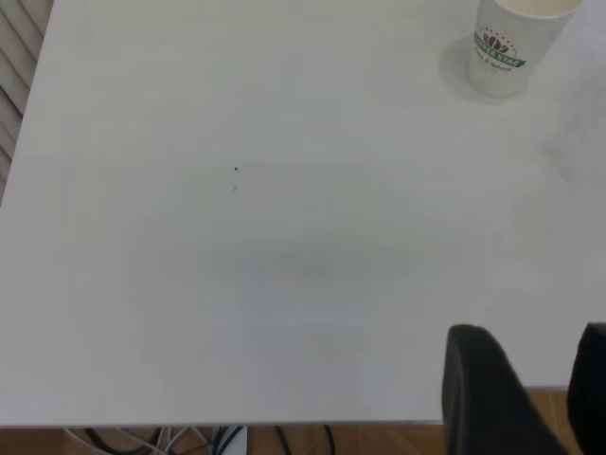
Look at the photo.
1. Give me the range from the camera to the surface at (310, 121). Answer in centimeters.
58.8 cm
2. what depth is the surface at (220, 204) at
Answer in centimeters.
55.0 cm
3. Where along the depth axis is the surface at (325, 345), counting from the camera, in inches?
19.2 in
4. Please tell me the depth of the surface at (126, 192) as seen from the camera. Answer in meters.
0.559 m
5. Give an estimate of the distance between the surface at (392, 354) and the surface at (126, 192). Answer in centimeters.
29.2 cm
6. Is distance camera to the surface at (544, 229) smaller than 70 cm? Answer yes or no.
Yes
